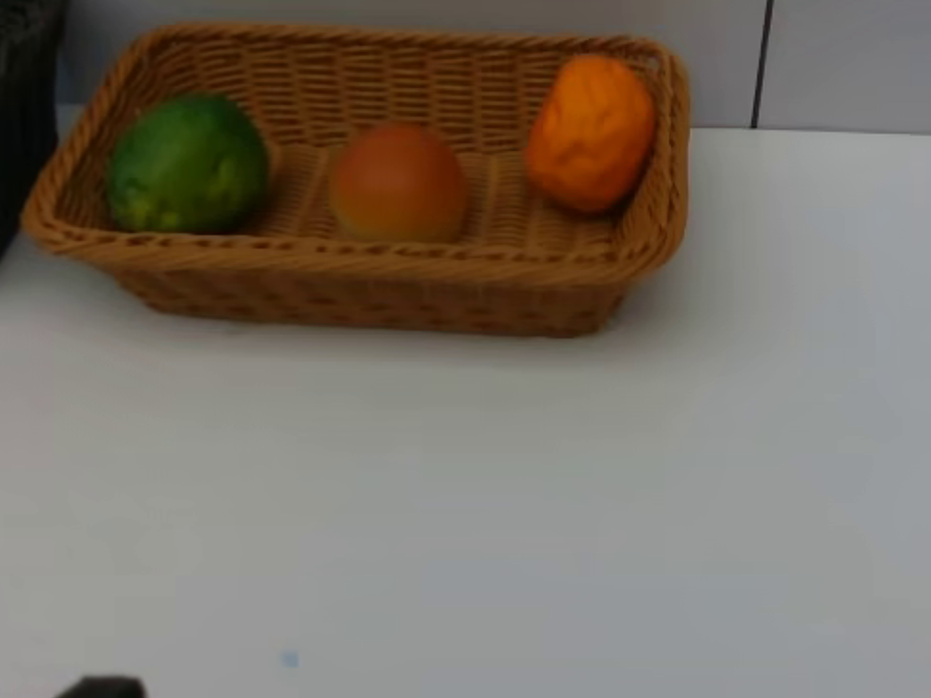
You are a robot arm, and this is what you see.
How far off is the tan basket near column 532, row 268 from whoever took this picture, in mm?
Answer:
493mm.
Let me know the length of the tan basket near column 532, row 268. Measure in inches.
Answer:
11.8in.
